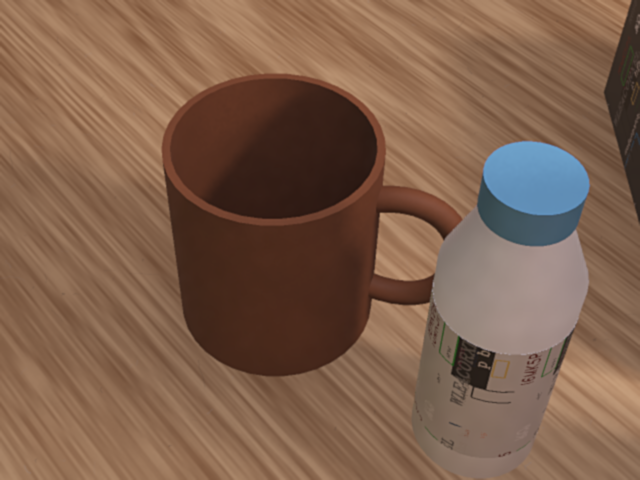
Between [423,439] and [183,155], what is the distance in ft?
0.457

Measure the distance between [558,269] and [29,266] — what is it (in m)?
0.240

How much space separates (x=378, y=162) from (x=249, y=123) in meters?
0.069

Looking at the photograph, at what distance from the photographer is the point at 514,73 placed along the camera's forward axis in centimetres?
52.2

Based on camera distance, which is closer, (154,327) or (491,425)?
(491,425)

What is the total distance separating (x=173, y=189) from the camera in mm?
339

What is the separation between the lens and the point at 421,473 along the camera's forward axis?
1.190 ft

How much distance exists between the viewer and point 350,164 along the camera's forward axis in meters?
0.390

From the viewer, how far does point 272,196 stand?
0.424m

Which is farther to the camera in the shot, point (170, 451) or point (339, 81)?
point (339, 81)

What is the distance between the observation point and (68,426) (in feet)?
1.224

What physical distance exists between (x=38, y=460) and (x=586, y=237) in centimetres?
25.3

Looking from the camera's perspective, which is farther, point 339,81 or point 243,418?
point 339,81

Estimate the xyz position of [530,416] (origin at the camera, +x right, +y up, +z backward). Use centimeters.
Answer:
(7.2, -6.1, -33.7)

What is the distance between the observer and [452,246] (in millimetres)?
303

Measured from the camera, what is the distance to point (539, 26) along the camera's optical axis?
551 millimetres

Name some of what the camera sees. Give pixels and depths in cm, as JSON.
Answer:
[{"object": "mug", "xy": [286, 266], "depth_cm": 34.1}]

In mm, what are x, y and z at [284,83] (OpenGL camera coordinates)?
(-14, 60, -378)
